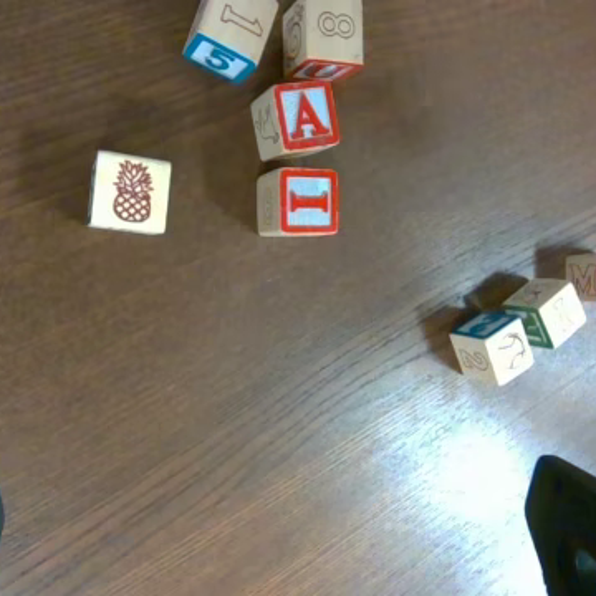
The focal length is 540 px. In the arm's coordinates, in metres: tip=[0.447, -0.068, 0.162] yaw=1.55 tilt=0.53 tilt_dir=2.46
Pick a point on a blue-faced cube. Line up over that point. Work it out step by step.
Blue-faced cube: pixel (224, 27)
Where the gripper would land: (142, 353)
Error right in the image ≈ 0.031 m
Error up in the image ≈ 0.146 m
Image right, in the arm's axes = (cos(yaw), sin(yaw)) = (cos(1.55), sin(1.55)) = (0.021, 1.000)
Image up, in the arm's axes = (-sin(yaw), cos(yaw)) = (-1.000, 0.021)
Move = error right × image right + error up × image up = 0.031 × (0.021, 1.000) + 0.146 × (-1.000, 0.021) = (-0.145, 0.034) m
Target = tip + move = (0.447, -0.068) + (-0.145, 0.034) = (0.302, -0.034) m
Distance to move = √((-0.145)² + 0.034²) = 0.149 m
Already lined up (within 0.02 m)? 0.149 ≥ 0.02, so no
